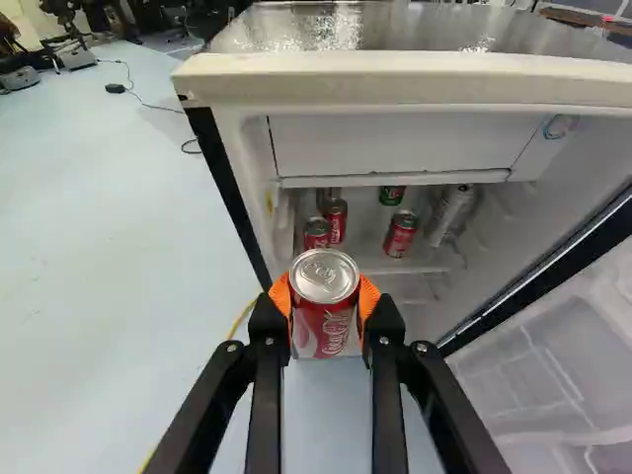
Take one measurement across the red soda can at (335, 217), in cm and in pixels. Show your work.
Physical size ≈ 10.3 cm
Opposite edges: (335, 198), (335, 243)
Size in pixels = 243 - 198 = 45 px
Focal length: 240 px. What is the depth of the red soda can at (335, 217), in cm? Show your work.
Distance = focal length × physical size / size in pixels = 240 × 10.3 / 45 = 54.9 cm
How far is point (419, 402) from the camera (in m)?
0.119
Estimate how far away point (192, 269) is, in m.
0.989
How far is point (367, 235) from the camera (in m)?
0.585
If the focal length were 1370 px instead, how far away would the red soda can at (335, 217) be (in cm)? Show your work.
Distance = focal length × physical size / size in pixels = 1370 × 10.3 / 45 = 313.6 cm
